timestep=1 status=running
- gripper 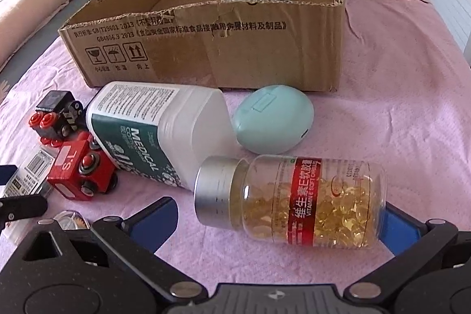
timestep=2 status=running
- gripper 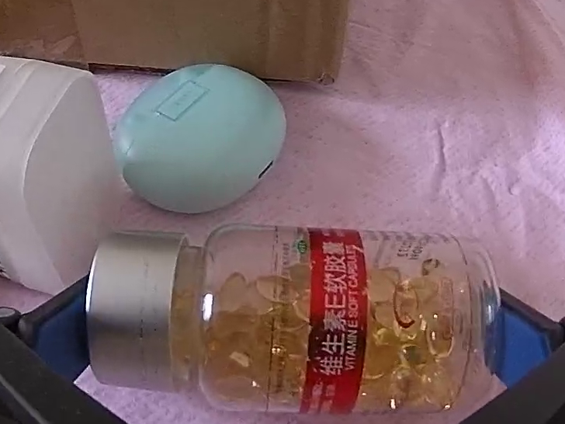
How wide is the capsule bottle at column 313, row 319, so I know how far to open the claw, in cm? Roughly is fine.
~4 centimetres.

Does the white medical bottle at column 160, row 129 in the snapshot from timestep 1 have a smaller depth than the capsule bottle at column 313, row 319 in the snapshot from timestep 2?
Nope.

